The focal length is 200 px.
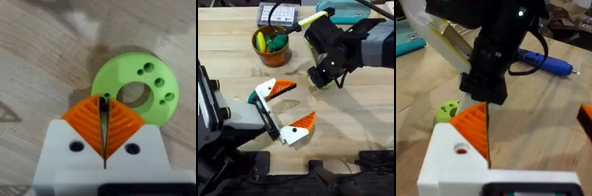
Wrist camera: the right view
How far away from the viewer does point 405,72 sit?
0.51m

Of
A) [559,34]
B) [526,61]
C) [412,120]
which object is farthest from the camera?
[559,34]

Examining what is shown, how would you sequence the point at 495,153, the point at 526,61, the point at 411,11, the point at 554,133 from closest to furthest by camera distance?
the point at 411,11 < the point at 495,153 < the point at 554,133 < the point at 526,61

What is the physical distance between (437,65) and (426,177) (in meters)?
0.51

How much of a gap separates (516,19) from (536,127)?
0.843ft

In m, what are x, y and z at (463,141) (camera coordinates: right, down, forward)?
(-0.018, 0.025, 0.113)

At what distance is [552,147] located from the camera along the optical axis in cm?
38.4

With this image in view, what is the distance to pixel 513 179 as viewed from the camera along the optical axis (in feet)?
0.28

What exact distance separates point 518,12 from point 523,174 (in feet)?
0.61

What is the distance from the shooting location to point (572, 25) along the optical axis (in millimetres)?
1451

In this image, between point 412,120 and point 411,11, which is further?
point 412,120

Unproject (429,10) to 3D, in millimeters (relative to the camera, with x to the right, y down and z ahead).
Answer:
(-73, -99, 223)

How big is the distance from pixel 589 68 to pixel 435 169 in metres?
0.73

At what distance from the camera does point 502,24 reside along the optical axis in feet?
0.75

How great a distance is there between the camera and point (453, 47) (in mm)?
248

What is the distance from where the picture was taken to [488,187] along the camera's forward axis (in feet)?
0.27

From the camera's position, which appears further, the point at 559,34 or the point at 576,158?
the point at 559,34

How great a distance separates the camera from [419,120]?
0.39 meters

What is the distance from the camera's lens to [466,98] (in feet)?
0.89

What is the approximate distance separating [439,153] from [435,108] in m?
0.33

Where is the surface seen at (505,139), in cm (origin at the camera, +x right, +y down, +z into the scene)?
(2.1, 8.0, 38.1)

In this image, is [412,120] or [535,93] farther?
[535,93]
